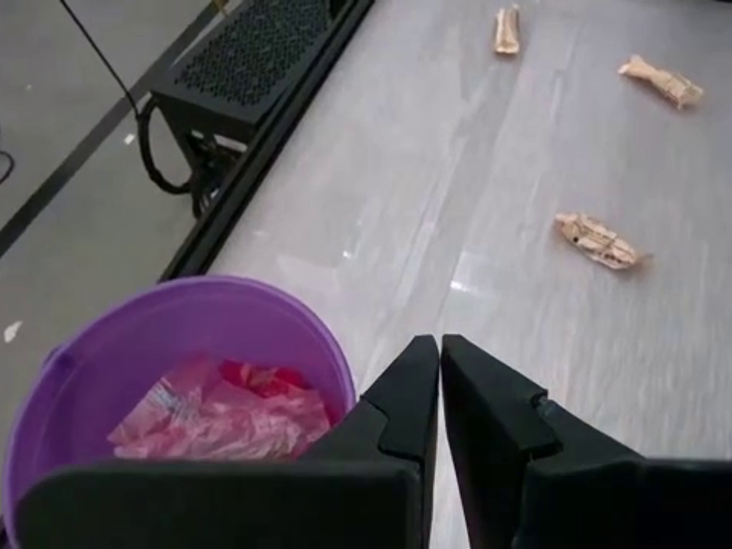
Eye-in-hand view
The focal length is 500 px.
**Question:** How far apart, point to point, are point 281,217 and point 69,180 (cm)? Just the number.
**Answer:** 150.5

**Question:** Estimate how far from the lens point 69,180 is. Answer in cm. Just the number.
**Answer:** 161.9

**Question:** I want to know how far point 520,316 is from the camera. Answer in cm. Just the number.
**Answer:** 35.4

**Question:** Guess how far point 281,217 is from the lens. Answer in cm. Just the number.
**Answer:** 41.6

